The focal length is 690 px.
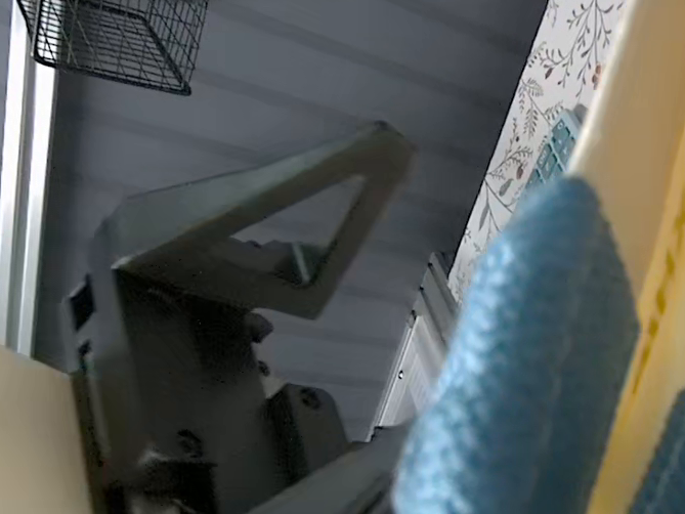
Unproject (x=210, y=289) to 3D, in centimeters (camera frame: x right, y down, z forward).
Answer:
(-3.3, 0.9, 20.5)

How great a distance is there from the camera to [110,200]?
2.312 ft

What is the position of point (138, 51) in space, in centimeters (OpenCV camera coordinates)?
(-15.0, -14.9, 64.0)

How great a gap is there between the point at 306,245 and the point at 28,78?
503 mm

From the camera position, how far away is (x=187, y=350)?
0.192 meters

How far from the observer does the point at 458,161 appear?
71.3 centimetres

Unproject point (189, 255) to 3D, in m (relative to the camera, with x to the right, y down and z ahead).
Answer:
(-0.035, 0.001, 0.191)

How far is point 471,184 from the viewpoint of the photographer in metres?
0.725

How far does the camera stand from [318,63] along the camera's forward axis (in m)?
0.660

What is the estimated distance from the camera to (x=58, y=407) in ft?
0.594

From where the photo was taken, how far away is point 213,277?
0.202 meters

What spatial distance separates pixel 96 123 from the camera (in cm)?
67.2

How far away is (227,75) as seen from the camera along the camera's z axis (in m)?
0.660

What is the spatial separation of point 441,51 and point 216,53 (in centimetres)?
19.3
